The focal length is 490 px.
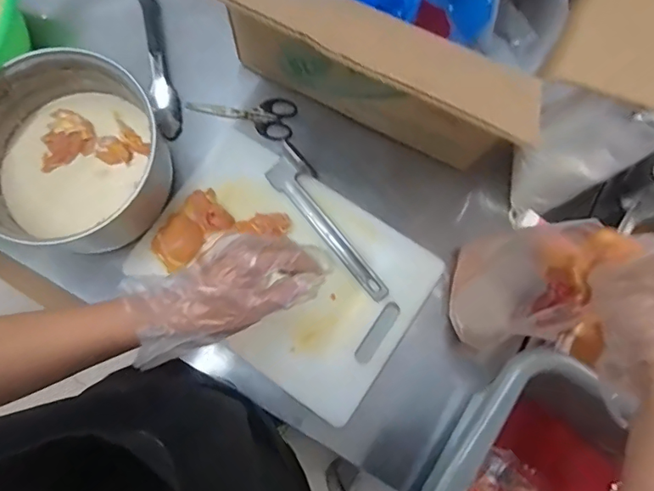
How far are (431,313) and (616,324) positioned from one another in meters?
0.29

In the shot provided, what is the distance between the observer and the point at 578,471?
0.53 m

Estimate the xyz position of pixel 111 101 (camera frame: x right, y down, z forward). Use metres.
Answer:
(-0.292, -0.195, 0.649)

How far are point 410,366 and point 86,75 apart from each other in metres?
0.54

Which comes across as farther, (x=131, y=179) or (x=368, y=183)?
(x=368, y=183)

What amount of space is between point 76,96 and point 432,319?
1.797 feet

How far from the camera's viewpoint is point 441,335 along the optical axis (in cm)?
62.4

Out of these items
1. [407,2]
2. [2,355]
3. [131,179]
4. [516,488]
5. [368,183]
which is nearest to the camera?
[2,355]

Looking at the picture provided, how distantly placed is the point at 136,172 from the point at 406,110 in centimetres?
35.3

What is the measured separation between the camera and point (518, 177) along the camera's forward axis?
0.64m

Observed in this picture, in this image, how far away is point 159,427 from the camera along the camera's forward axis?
335 millimetres

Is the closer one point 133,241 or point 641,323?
point 641,323

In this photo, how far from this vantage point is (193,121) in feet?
2.27

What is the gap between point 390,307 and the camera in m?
0.63

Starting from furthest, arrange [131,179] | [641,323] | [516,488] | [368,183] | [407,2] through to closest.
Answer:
[368,183] → [131,179] → [516,488] → [407,2] → [641,323]

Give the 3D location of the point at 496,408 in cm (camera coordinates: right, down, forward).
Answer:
(15.5, 14.9, 46.2)

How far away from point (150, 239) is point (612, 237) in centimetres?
52.0

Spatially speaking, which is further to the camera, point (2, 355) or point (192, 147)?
point (192, 147)

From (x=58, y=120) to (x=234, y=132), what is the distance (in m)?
0.23

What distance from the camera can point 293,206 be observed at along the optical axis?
642mm

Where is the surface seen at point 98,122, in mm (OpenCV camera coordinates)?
(-309, -166, 647)

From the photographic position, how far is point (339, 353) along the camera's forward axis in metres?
0.61

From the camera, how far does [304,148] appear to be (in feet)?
2.37
